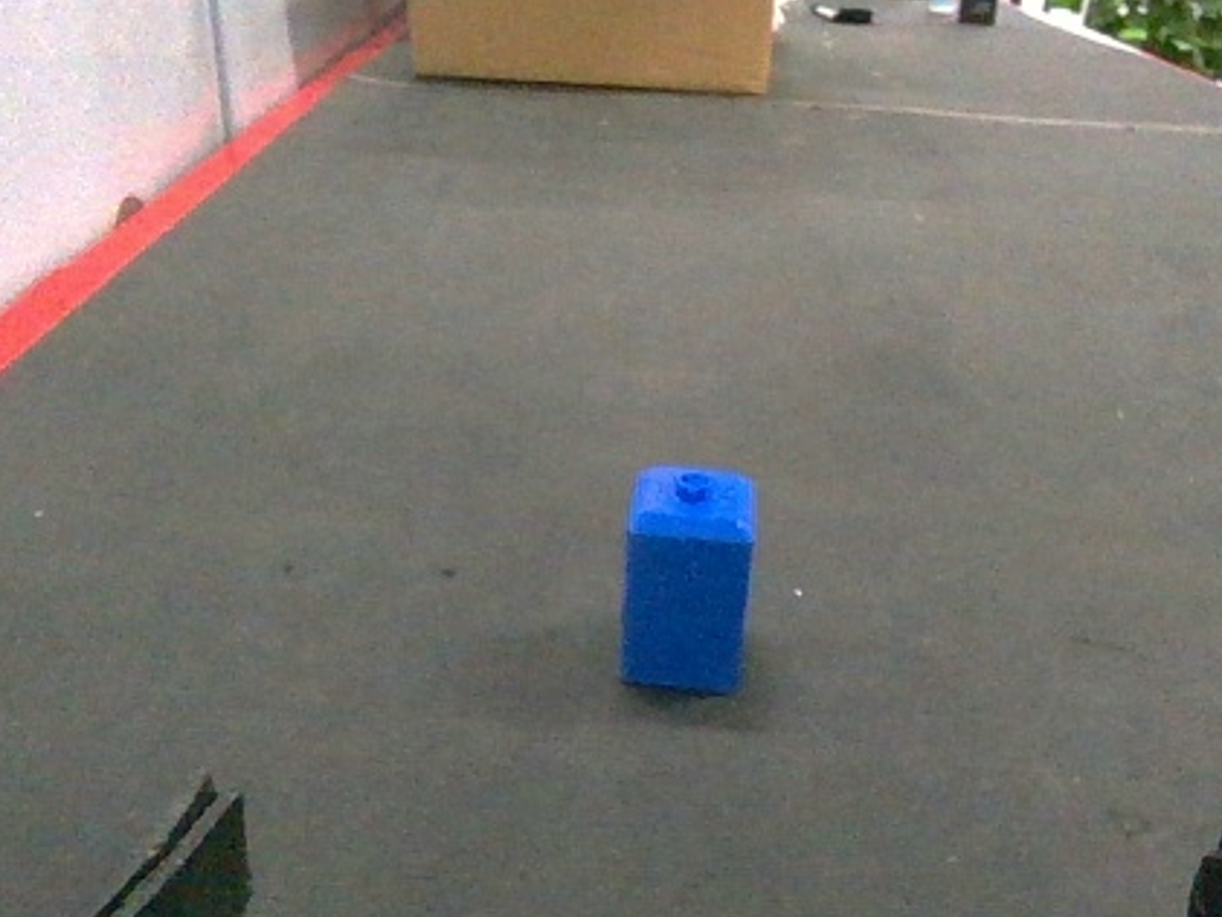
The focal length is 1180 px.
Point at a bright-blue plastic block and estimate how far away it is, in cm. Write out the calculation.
Pixel: (692, 515)
Edge pixels: (683, 688), (693, 471)
Apparent size = sqrt((693 - 683)**2 + (688 - 471)**2) = 217 px
True size ~ 8.3 cm
Depth = focal length * true size / apparent size = 1180 * 8.3 / 217 = 45.1 cm
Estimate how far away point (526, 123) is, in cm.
130.2
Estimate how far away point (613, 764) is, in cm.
41.4
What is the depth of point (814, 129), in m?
1.34
